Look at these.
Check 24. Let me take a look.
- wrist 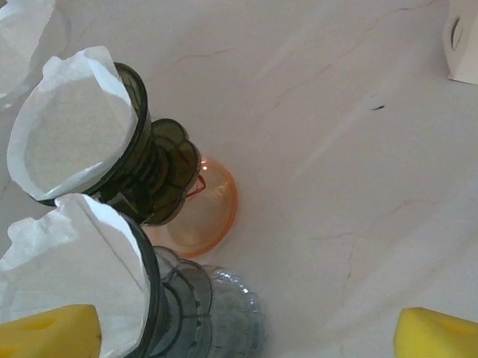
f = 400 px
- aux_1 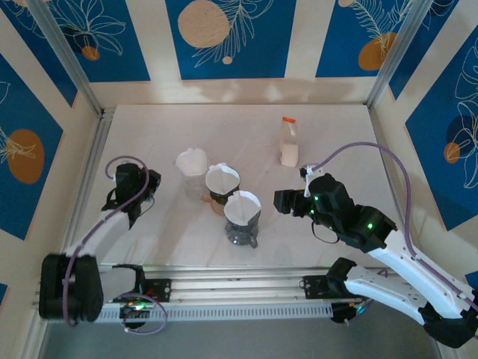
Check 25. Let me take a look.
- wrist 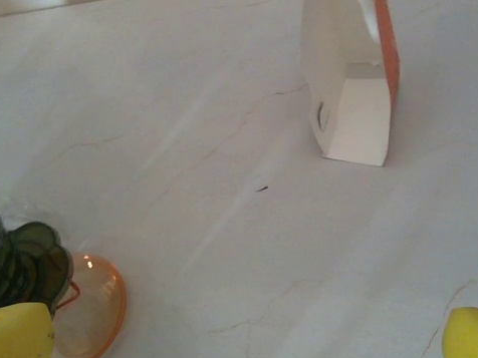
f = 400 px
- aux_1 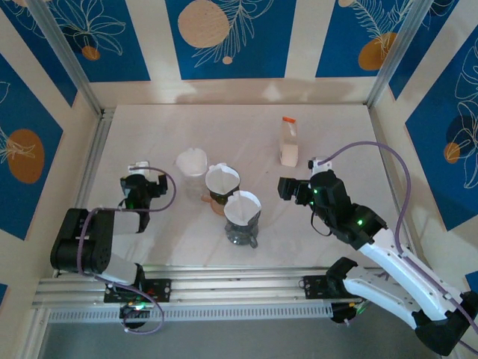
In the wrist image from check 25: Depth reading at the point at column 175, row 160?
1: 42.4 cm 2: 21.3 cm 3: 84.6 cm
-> 1
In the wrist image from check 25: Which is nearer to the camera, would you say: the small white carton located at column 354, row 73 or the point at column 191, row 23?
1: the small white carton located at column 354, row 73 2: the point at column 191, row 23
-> 1
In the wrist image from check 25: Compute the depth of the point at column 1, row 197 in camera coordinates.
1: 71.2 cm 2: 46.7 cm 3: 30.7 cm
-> 2
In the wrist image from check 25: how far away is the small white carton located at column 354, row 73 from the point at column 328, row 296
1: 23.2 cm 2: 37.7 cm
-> 1
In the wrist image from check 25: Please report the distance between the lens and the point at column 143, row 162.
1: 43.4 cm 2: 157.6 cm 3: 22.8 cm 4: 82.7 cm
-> 1
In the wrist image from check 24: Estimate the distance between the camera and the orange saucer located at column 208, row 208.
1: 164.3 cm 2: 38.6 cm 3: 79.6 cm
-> 2
